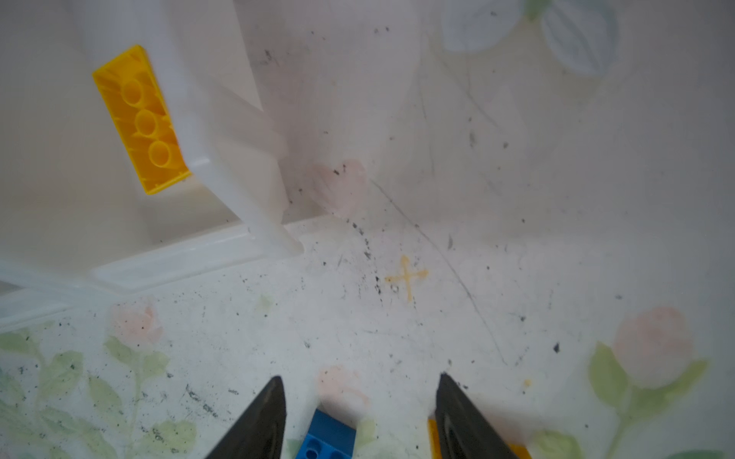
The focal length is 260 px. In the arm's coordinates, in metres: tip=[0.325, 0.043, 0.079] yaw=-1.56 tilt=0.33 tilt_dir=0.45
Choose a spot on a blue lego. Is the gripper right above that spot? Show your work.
Blue lego: pixel (330, 437)
Spot straight below the gripper: (379, 306)
Offset right in the image ≈ -0.029 m
Offset up in the image ≈ -0.080 m
Image right, in the arm's axes = (cos(yaw), sin(yaw)) = (cos(-1.56), sin(-1.56)) = (0.011, -1.000)
Image up, in the arm's axes = (-sin(yaw), cos(yaw)) = (1.000, 0.011)
Move = offset right × image right + offset up × image up = -0.029 × (0.011, -1.000) + (-0.080) × (1.000, 0.011) = (-0.080, 0.028) m
Goal = tip + move = (0.325, 0.043) + (-0.080, 0.028) = (0.245, 0.071) m
Length of the move = √((-0.080)² + 0.028²) = 0.085 m
Lined up (within 0.02 m)? 0.085 ≥ 0.02, so no
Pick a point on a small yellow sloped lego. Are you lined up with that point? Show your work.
Small yellow sloped lego: pixel (123, 78)
Spot straight below the gripper: (379, 306)
Offset right in the image ≈ -0.125 m
Offset up in the image ≈ 0.118 m
Image right, in the arm's axes = (cos(yaw), sin(yaw)) = (cos(-1.56), sin(-1.56)) = (0.011, -1.000)
Image up, in the arm's axes = (-sin(yaw), cos(yaw)) = (1.000, 0.011)
Move = offset right × image right + offset up × image up = -0.125 × (0.011, -1.000) + 0.118 × (1.000, 0.011) = (0.117, 0.126) m
Goal = tip + move = (0.325, 0.043) + (0.117, 0.126) = (0.442, 0.169) m
Length of the move = √(0.117² + 0.126²) = 0.172 m
Lined up (within 0.02 m)? 0.172 ≥ 0.02, so no
